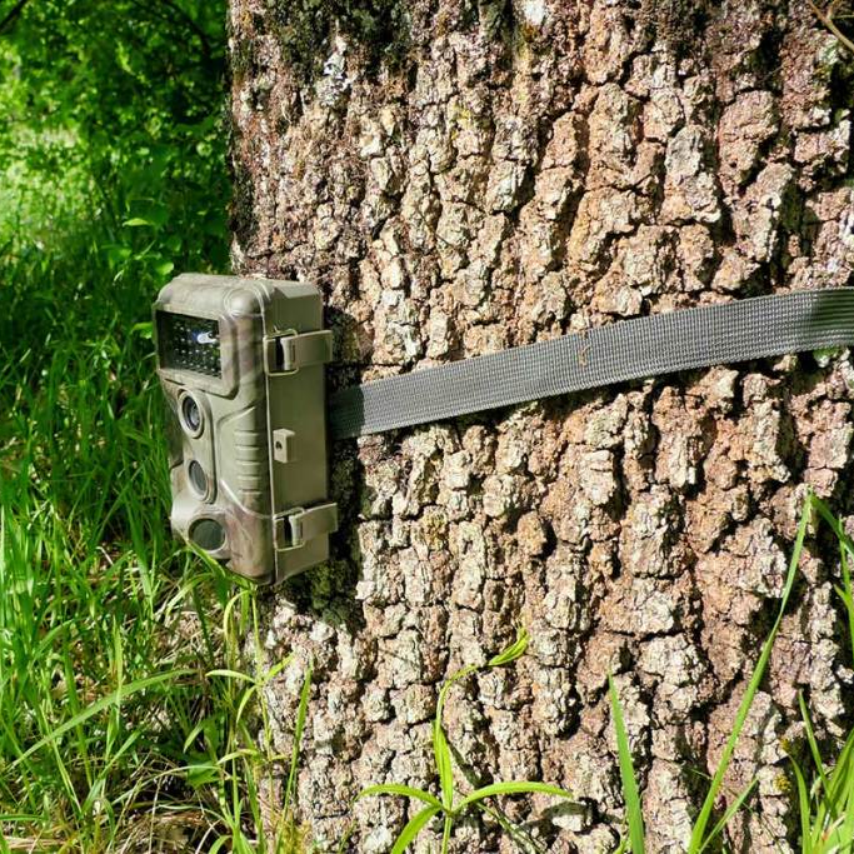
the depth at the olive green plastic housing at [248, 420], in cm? 61.2 cm
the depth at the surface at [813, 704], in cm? 59.6 cm
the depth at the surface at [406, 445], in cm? 62.7 cm
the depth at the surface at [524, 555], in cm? 61.4 cm
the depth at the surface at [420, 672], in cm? 64.4 cm
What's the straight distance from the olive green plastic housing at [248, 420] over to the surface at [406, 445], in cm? 7.1 cm
